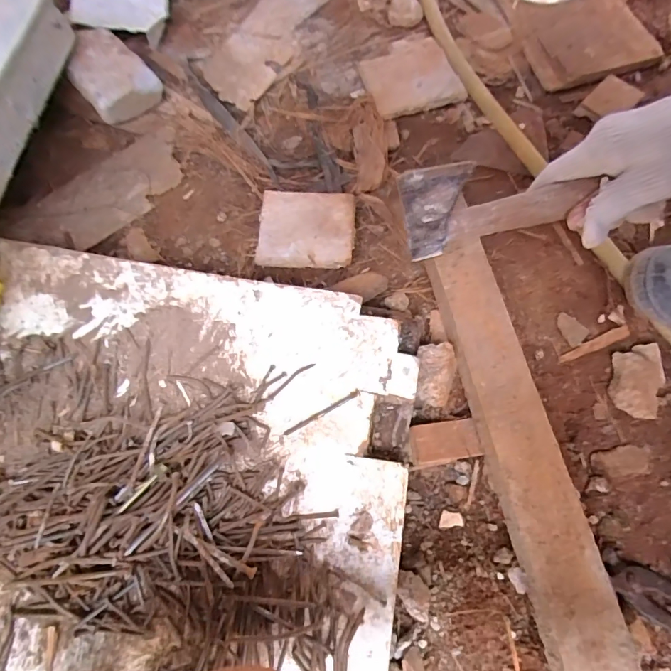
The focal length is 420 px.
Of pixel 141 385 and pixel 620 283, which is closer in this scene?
pixel 141 385

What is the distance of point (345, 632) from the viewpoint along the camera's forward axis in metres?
0.317

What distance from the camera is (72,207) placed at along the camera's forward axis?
475 mm

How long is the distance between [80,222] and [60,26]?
0.660 ft

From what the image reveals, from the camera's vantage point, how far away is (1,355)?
0.370 metres

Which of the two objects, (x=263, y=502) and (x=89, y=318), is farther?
(x=89, y=318)

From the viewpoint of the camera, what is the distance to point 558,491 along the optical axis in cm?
34.5

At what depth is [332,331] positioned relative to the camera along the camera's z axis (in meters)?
0.391

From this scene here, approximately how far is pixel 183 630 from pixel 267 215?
1.316ft

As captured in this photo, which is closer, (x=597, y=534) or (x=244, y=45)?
(x=597, y=534)

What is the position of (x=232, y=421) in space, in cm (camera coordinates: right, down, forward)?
(-8.9, 7.4, 36.2)

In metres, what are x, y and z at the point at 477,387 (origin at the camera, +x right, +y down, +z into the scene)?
(0.130, 0.048, 0.380)

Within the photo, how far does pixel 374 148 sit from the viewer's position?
50.4cm

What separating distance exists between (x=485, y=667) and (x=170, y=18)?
2.647ft

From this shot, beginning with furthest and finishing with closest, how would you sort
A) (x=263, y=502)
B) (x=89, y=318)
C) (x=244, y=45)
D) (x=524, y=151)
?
(x=244, y=45) > (x=524, y=151) > (x=89, y=318) > (x=263, y=502)

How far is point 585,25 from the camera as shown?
55.3cm

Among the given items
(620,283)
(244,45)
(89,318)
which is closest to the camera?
(89,318)

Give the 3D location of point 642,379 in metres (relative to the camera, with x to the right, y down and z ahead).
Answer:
(0.288, 0.042, 0.389)

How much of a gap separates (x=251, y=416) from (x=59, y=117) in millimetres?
435

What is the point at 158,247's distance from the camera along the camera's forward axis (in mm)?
475

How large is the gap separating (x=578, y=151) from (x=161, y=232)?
0.420m

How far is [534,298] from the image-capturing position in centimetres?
44.1

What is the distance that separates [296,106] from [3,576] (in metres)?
0.557
